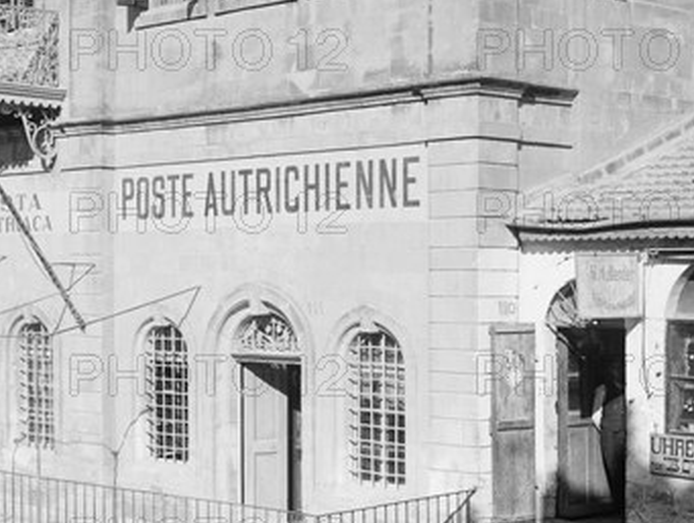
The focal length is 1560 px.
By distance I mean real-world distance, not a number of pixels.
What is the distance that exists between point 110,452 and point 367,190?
5054 mm

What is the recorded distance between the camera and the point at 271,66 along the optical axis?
57.6 ft

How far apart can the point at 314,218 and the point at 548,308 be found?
2784 mm

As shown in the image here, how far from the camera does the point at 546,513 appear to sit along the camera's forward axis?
53.8 feet

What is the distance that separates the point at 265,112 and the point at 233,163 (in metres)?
0.82

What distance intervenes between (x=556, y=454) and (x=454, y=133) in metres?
3.60

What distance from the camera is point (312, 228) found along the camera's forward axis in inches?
677

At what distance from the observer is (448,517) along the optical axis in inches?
603

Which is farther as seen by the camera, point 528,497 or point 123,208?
point 123,208

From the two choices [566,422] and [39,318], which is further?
[39,318]

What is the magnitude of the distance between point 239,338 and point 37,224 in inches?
146

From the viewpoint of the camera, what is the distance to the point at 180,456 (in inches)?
735

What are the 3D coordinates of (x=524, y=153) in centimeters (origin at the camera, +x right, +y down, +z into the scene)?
(184, -112, 1634)

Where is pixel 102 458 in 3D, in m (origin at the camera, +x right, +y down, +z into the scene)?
(-3.02, 2.44, 19.06)

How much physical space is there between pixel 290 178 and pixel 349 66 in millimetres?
1467

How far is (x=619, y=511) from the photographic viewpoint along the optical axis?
1717cm

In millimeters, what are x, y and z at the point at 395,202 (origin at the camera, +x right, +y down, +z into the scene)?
(509, -617, 16379)

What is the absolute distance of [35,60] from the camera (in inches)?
772

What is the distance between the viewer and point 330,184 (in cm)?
1698

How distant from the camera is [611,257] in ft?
50.7

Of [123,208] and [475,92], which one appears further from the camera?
[123,208]
